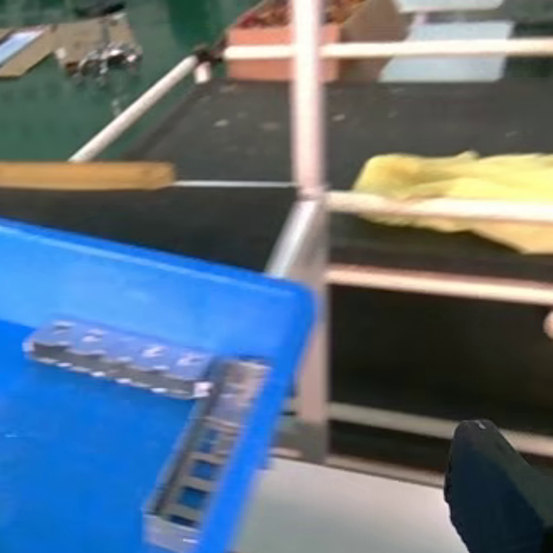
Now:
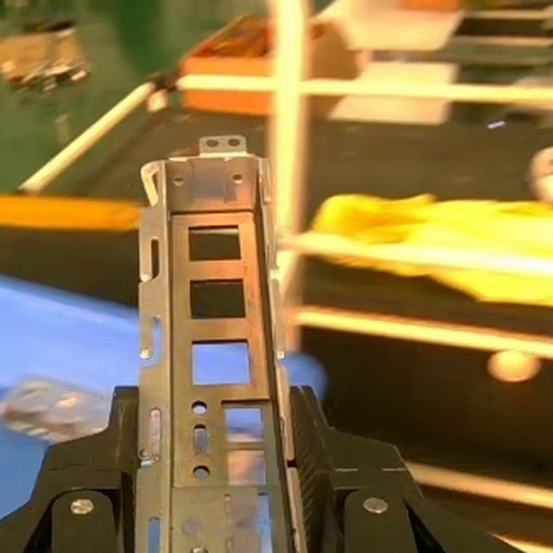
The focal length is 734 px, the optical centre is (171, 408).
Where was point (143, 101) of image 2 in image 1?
[188, 74]
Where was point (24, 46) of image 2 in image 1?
[77, 31]
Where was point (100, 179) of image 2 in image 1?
[145, 151]
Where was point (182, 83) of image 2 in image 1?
[226, 54]
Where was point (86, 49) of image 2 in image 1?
[138, 31]
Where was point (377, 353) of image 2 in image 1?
[427, 317]
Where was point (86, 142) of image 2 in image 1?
[132, 115]
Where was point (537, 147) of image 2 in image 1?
out of view
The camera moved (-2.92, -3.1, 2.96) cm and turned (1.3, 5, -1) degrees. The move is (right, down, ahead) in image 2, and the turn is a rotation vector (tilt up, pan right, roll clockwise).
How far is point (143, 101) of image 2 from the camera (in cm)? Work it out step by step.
In image 1: (188, 74)
Lens distortion: small
Corrected for the turn = (188, 74) rotated by (-1.3, -5, 1) degrees = (130, 93)
Shift in x = 130 - 143 = -13 px
Pixels from centre = 130 - 171 = -41 px
Depth = (focal length × move right - pixels from centre × move ahead) / shift = (734 × (-2.92) - (-41) × 2.96) / (-13) = (-2143.28 - (-121.36)) / (-13) = -2021.92 / (-13) = 155.5 cm
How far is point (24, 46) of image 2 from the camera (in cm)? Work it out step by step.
In image 1: (77, 31)
Lens distortion: small
Corrected for the turn = (77, 31) rotated by (-1.3, -5, 1) degrees = (19, 44)
Shift in x = 19 - 24 = -5 px, too small to triangulate
Depth by eye ≈ 515.7 cm
